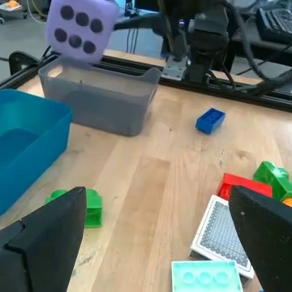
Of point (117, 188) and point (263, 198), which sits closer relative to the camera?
point (263, 198)

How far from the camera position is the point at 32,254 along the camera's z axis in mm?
61

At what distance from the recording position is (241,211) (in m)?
0.098

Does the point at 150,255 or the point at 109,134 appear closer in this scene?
the point at 150,255

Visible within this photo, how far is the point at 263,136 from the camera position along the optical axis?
0.518m

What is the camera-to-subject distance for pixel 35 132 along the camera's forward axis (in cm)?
41.9

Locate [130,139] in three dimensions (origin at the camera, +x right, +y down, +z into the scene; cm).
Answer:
(-2.8, -1.2, 45.2)

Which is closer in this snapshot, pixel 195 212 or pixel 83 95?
pixel 195 212

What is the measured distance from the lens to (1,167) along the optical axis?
352mm

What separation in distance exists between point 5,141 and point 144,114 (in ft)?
0.731

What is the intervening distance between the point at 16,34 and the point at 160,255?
3.873m

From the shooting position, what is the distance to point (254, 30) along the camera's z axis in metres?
0.951

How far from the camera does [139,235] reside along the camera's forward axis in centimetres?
30.0

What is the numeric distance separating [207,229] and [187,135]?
0.216m

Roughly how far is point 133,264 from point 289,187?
0.233 meters

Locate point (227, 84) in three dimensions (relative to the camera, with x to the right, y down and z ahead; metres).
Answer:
(0.197, -0.149, 0.652)

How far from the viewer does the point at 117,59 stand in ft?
2.275
